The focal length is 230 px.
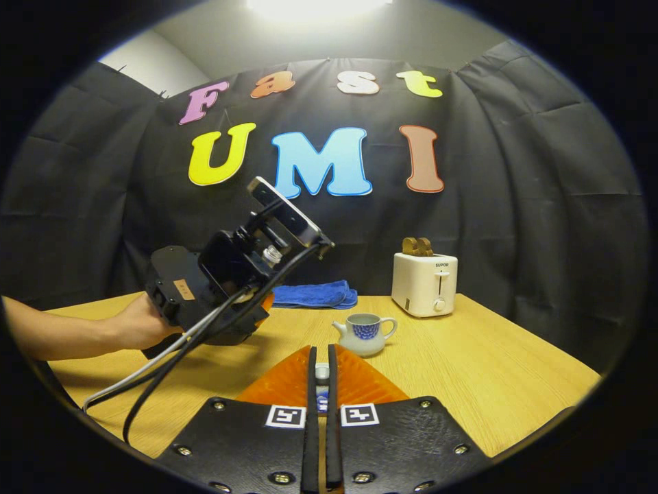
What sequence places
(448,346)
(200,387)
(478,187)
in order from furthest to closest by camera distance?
(478,187) > (448,346) > (200,387)

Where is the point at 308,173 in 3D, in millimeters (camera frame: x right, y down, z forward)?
(-70, -288, 711)

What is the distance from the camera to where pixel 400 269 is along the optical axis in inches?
23.06

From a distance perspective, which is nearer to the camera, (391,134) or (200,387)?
(200,387)

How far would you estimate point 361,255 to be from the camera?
0.715 meters

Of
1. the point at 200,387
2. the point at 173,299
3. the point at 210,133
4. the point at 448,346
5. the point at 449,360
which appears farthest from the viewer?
the point at 210,133

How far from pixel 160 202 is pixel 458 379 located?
115.0 cm

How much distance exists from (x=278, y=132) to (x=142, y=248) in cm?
83.7

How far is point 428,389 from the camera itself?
20.6 cm

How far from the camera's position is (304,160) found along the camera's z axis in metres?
0.714

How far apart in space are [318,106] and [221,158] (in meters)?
0.460

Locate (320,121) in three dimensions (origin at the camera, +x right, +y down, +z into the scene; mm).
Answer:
(-28, -555, 724)

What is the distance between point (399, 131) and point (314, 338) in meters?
0.826

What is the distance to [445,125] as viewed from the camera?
681 mm

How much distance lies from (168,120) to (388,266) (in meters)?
1.412

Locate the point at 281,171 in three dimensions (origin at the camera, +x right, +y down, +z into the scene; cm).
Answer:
(-16.5, -30.5, 71.6)

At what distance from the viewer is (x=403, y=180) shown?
0.699 meters

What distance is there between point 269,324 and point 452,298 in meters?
0.444

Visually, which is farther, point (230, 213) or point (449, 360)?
point (230, 213)

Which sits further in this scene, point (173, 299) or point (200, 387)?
point (200, 387)

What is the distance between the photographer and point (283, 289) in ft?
2.267

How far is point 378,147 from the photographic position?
0.703 metres

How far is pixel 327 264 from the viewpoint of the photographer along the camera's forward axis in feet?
2.386
